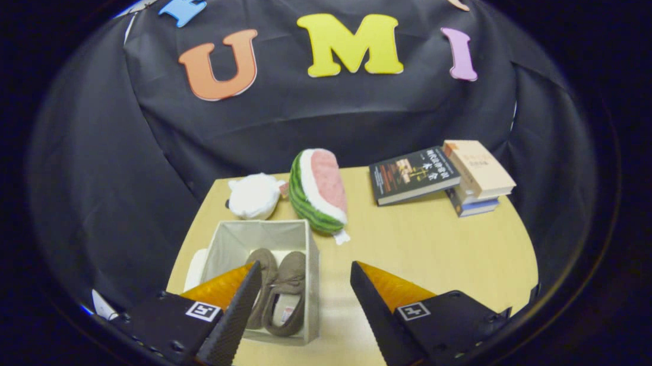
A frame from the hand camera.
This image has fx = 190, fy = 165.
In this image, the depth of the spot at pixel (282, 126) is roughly sixty-nine centimetres.
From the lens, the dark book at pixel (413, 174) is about fifty-four centimetres away.
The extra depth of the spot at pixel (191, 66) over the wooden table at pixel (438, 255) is seven centimetres.
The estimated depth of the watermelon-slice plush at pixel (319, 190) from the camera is forty-seven centimetres.
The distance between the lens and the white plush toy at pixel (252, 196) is fifty-one centimetres.
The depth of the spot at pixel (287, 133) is seventy-two centimetres.
